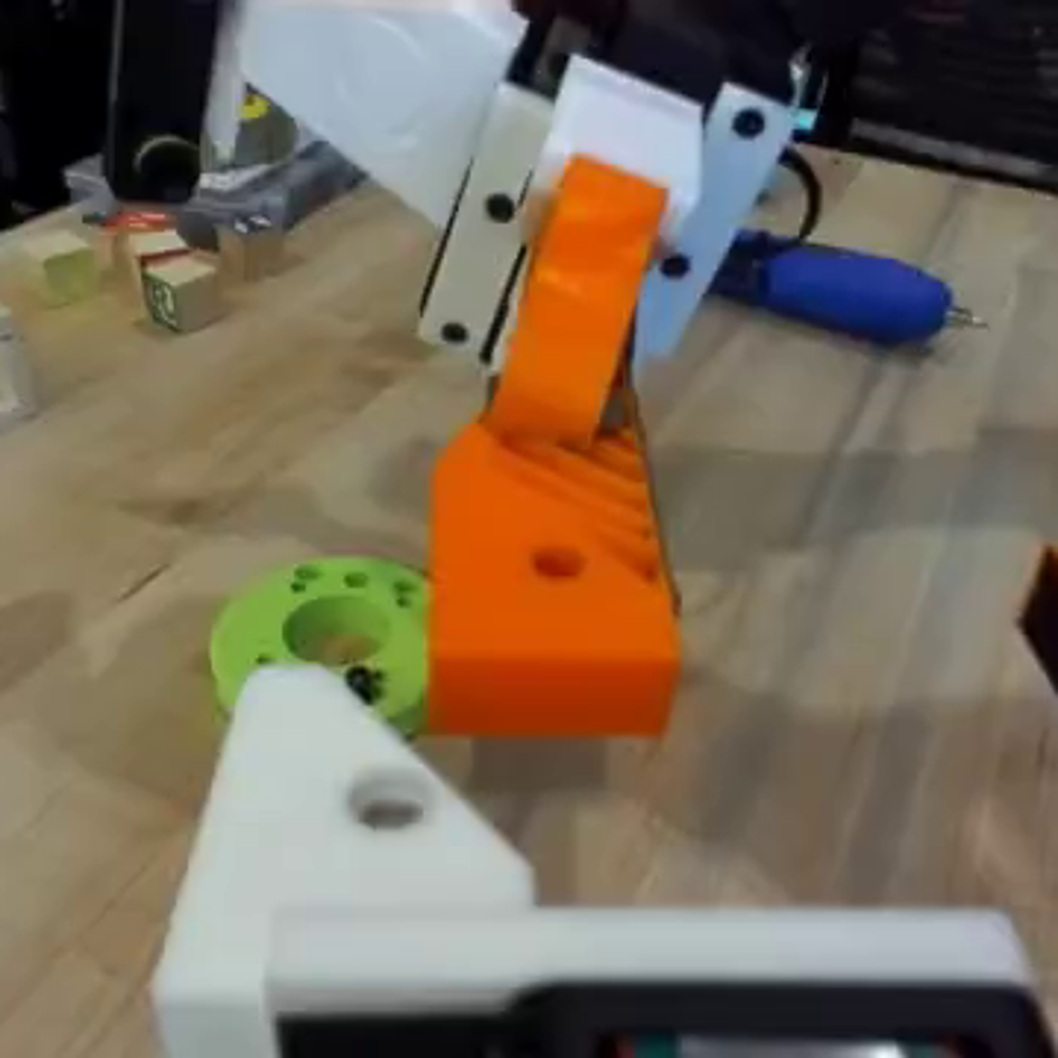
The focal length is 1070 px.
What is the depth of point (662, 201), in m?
0.186
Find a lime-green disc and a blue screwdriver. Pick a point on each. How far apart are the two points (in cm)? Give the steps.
Lime-green disc: at (336, 612), depth ~ 40.0 cm
Blue screwdriver: at (850, 292), depth ~ 62.0 cm
Offset across the image ~ 30.9 cm
Depth offset = 62.0 - 40.0 = 22.0 cm
Total distance = sqrt(offset across the image**2 + depth offset**2) = sqrt(30.9**2 + 22.0**2) = 37.9 cm
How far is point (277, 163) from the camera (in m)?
0.717
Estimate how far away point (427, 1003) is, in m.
0.090
